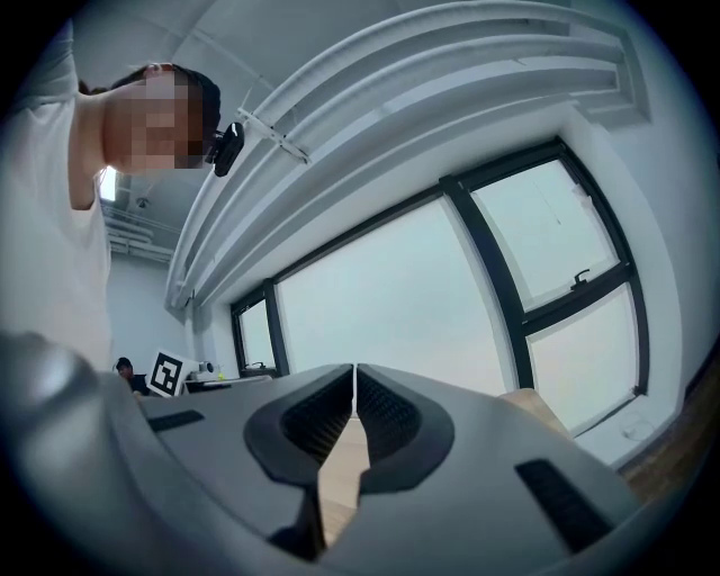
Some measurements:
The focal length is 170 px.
i need the depth for the spot at (376,349)
(in centimeters) Answer: 103.2
Please tell me the depth of the spot at (416,284) as seen from the camera. (in centimeters) Answer: 96.2
please estimate depth for the spot at (295,163)
(in centimeters) Answer: 76.1
